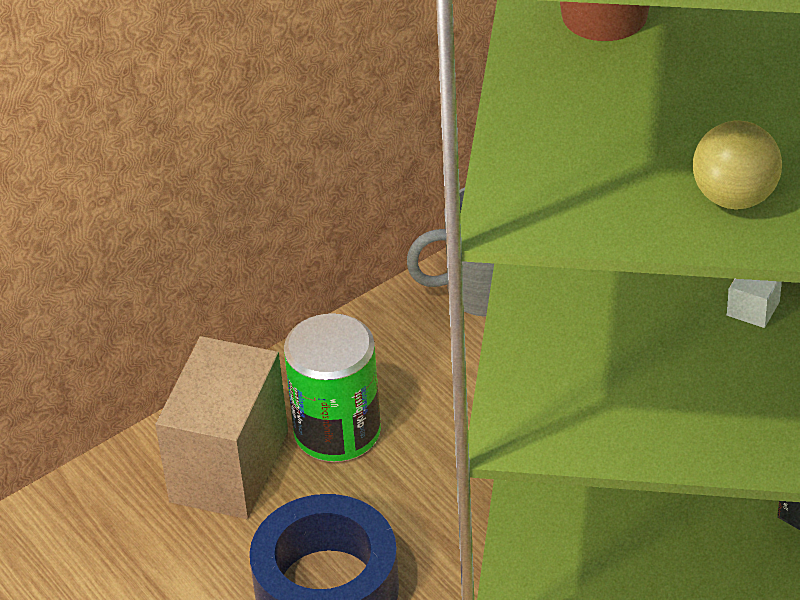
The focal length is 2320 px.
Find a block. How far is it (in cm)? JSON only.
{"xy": [753, 300], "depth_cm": 170.9}
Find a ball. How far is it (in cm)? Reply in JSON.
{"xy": [737, 164], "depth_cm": 146.4}
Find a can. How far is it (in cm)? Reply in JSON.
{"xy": [333, 387], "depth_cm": 187.6}
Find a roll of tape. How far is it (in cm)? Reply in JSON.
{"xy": [319, 533], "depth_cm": 186.5}
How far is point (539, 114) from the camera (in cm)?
157.8
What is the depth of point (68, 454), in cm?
222.1
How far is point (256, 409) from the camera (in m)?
1.873
